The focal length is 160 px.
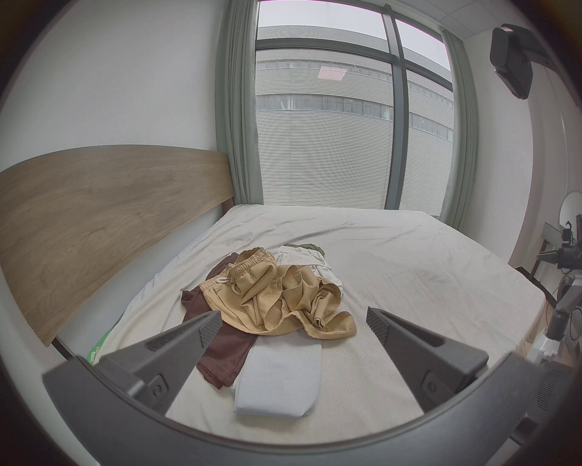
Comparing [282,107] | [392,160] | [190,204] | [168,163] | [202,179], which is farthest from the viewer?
[392,160]

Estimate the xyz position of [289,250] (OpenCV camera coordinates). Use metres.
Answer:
(-0.004, 0.068, 0.619)

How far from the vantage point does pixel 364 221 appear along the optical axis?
1041 millimetres

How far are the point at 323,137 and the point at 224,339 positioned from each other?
1565 mm

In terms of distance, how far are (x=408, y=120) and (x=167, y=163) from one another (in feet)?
6.271

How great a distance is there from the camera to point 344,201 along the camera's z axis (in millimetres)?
1514

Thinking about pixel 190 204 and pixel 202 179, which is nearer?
pixel 190 204

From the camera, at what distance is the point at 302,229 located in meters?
0.881

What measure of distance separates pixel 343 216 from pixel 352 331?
36.29 inches

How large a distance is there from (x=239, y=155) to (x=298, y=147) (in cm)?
53.3

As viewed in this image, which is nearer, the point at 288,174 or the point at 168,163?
the point at 168,163

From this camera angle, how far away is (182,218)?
26.78 inches

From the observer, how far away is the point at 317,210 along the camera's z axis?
1.269 m

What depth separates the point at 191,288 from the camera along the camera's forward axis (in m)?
0.426

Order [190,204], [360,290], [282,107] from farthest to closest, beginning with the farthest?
[282,107], [190,204], [360,290]

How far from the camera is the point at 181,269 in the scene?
0.508 meters

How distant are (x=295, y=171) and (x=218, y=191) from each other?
0.726 m

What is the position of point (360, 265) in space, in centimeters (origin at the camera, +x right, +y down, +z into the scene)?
(27.4, 12.7, 58.0)

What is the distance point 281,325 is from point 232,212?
103.3cm

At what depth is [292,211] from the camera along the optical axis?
123.7cm

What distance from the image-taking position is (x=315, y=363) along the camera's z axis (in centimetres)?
25.6

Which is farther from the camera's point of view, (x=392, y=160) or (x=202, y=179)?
(x=392, y=160)

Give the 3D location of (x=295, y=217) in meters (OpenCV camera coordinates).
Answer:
(0.029, -0.110, 1.072)
